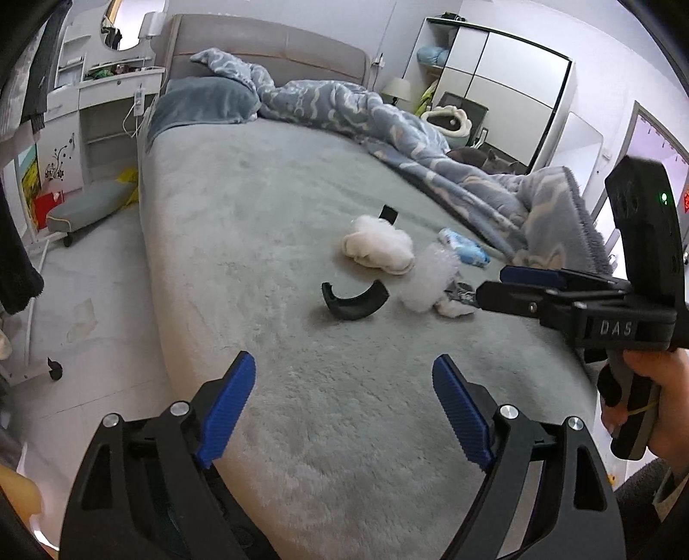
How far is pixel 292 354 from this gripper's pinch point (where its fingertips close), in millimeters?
58

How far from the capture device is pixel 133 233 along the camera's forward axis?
2.679 feet

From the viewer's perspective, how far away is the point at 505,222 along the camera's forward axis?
411 mm

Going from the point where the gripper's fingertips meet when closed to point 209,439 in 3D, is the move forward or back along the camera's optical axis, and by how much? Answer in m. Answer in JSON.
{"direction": "back", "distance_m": 0.068}

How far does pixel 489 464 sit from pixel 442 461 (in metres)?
0.10

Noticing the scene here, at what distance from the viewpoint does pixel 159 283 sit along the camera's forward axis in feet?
0.80

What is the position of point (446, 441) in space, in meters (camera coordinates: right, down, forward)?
(0.069, 0.103, 0.144)

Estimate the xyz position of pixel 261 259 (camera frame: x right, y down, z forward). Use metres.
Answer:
(-0.076, -0.025, 0.241)

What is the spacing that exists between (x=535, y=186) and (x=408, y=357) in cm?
39.4

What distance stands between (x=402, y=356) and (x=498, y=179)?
2.003ft

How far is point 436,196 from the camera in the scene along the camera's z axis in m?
0.53

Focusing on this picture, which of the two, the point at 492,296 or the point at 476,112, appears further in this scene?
the point at 476,112

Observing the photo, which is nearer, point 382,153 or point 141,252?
point 382,153

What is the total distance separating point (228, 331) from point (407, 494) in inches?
6.47

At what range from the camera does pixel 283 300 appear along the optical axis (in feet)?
0.69

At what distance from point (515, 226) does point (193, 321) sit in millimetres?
504

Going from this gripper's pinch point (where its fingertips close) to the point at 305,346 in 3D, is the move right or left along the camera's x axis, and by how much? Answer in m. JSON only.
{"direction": "left", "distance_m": 0.026}

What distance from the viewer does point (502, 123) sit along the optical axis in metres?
1.55

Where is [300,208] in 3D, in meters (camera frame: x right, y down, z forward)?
(-0.054, -0.100, 0.331)

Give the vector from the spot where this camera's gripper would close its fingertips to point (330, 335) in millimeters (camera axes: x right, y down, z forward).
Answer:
(-8, 2, 62)

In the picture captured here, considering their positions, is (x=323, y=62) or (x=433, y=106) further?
(x=433, y=106)

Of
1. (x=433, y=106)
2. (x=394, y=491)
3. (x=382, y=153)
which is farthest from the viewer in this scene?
(x=433, y=106)

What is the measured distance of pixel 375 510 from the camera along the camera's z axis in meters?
0.11

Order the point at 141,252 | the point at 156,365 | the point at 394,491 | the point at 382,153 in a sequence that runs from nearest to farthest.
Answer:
the point at 394,491, the point at 156,365, the point at 382,153, the point at 141,252

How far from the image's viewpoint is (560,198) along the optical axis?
0.27 m

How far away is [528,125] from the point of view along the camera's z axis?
140.1 cm

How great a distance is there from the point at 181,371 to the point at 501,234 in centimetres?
51.0
